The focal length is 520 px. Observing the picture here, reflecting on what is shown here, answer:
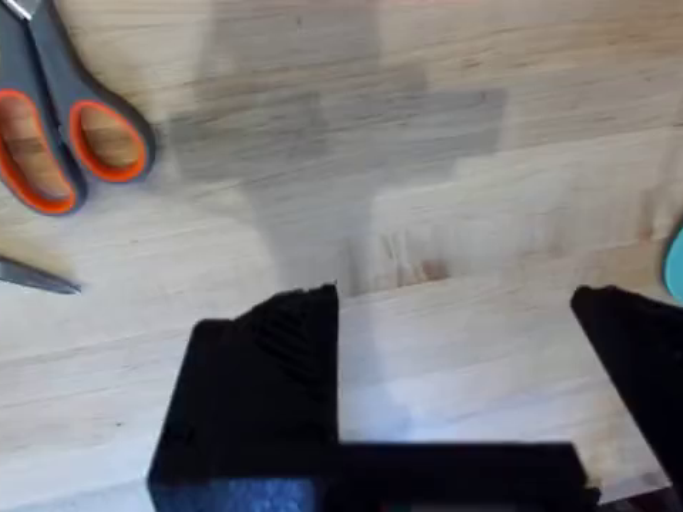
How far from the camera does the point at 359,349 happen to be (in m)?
0.389

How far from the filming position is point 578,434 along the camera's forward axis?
1.670ft

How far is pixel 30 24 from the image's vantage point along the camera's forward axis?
234 mm

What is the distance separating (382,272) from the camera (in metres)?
0.357

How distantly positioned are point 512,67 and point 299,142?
132 millimetres

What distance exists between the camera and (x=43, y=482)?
1.272 ft

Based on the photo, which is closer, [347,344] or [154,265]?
[154,265]

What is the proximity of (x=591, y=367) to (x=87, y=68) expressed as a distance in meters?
0.445

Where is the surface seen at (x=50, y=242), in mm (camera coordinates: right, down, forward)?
(-167, -8, 296)

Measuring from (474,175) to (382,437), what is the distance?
0.795 ft

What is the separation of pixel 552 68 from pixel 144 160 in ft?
0.787

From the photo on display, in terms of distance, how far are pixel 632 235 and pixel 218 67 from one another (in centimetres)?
31.9

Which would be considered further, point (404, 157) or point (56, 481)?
point (56, 481)

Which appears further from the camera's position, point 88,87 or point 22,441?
point 22,441

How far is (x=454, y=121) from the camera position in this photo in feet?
1.025

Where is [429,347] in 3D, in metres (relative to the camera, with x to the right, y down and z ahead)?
(0.068, 0.072, 0.404)

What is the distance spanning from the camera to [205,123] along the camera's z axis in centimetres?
28.1

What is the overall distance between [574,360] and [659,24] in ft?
0.879

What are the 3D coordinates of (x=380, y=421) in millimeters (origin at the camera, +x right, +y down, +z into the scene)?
(33, 140, 435)

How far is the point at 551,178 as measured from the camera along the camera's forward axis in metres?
0.349

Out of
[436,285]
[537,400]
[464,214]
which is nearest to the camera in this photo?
[464,214]

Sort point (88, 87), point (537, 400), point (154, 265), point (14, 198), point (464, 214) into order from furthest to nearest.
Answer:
point (537, 400) → point (464, 214) → point (154, 265) → point (14, 198) → point (88, 87)

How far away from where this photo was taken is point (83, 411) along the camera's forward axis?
0.362 meters
